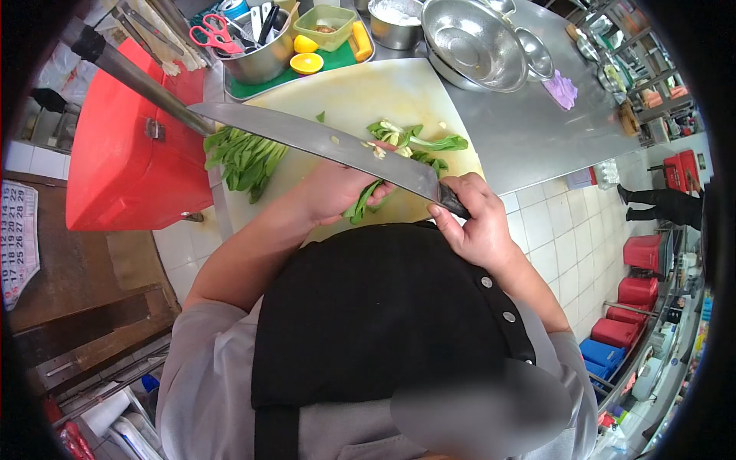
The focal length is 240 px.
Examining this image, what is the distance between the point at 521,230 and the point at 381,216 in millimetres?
1350

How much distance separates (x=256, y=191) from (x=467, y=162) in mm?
393

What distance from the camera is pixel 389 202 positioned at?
393 mm

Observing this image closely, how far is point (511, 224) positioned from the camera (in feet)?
4.205

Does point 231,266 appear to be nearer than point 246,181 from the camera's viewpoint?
Yes

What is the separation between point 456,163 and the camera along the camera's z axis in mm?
396

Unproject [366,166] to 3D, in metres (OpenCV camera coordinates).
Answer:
(0.006, -0.064, 0.211)

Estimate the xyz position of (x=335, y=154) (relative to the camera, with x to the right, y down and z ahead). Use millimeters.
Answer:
(-21, -73, 204)

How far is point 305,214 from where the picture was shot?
0.253m

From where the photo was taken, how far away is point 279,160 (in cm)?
37.6

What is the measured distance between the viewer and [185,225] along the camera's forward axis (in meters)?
1.144

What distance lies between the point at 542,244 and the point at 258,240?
5.643 ft

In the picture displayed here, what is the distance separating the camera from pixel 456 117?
0.406 meters

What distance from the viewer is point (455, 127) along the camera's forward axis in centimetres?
40.0

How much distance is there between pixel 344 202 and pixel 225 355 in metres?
0.183

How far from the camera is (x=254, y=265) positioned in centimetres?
26.0

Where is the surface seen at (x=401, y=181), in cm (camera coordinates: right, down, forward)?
(4.1, -5.4, 22.8)

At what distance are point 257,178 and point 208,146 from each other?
14.7 centimetres

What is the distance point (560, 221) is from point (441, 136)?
160.9 cm

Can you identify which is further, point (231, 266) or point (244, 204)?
point (244, 204)
